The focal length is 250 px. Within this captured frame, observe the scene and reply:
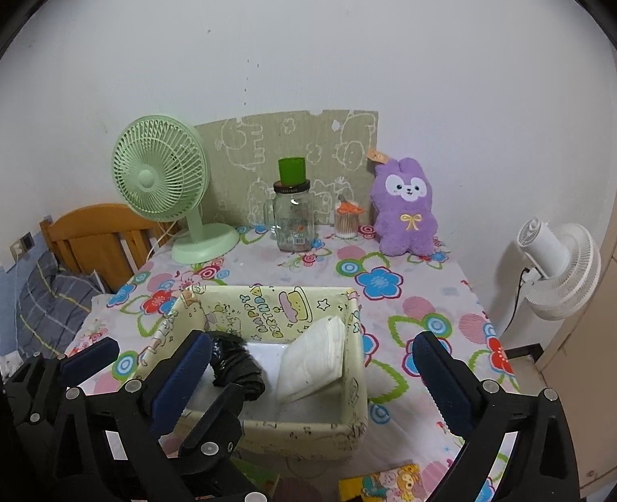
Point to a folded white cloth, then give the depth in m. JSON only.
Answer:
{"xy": [313, 366], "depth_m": 0.209}

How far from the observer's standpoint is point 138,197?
1.252 ft

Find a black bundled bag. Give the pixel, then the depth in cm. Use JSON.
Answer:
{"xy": [236, 369], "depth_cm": 23.0}

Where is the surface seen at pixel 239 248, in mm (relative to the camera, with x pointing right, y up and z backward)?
(-153, 6, -542)

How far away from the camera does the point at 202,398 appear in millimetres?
231

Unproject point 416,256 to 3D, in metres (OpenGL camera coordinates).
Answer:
(0.221, -0.010, -0.478)

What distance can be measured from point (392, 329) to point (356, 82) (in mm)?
498

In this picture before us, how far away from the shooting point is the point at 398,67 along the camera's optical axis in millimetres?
415

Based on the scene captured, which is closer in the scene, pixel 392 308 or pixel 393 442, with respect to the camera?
pixel 393 442

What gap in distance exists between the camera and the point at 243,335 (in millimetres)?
288

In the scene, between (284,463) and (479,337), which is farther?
(479,337)

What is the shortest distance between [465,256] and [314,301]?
1.936 ft

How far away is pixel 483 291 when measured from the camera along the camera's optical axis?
0.68 m

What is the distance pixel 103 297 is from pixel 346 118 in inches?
32.99

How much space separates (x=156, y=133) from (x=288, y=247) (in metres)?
0.34

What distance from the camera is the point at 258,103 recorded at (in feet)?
1.62

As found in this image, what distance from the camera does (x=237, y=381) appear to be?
0.21 metres

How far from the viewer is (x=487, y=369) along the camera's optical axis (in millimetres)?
235

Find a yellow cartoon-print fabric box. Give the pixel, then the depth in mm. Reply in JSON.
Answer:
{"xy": [305, 434], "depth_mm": 128}

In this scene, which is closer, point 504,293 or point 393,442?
point 393,442

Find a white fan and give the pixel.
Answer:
(555, 264)

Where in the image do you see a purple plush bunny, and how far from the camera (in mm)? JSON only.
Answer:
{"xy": [406, 208], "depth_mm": 458}
